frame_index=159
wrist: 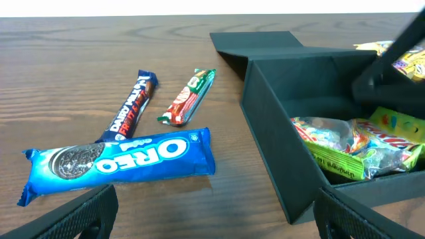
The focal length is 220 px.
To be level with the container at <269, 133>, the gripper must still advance 6 inches.
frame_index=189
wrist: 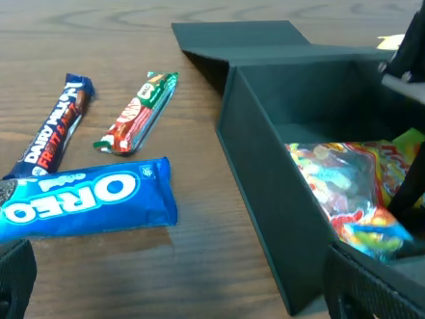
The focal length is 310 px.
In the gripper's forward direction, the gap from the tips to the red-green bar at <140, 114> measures 8 inches.
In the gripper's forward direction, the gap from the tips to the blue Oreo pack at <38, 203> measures 4 inches.
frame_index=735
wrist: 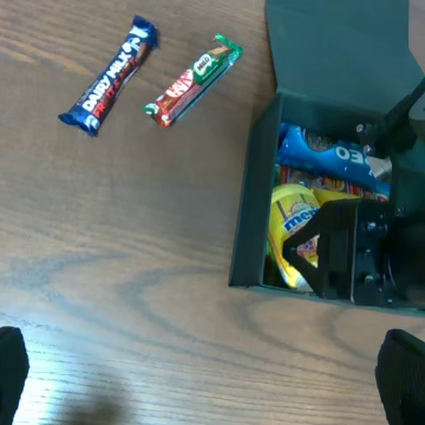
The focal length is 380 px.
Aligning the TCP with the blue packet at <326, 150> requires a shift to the right.
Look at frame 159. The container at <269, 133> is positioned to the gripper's right.
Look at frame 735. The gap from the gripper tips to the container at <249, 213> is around 11 inches.
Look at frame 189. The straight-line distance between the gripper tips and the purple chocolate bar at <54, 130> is 8 inches.
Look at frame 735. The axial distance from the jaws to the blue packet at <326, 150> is 12 inches.
